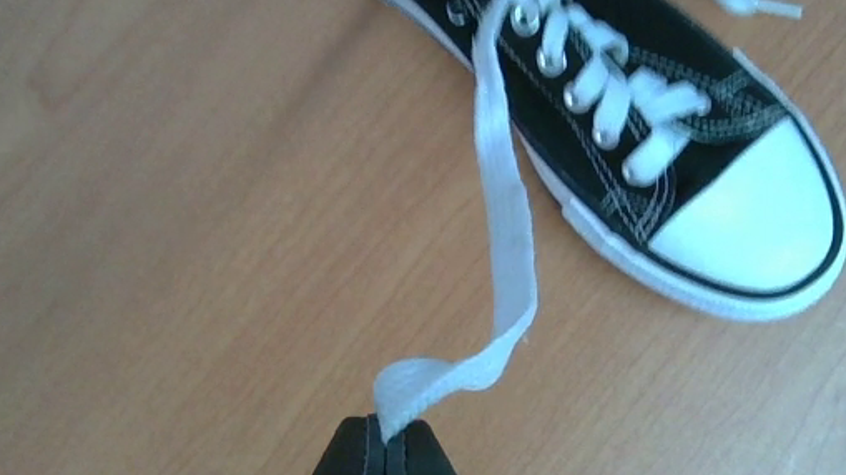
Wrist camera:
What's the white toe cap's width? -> About 2.2 inches
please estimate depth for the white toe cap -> About 8.8 inches
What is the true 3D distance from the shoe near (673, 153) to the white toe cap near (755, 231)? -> About 1.5 inches
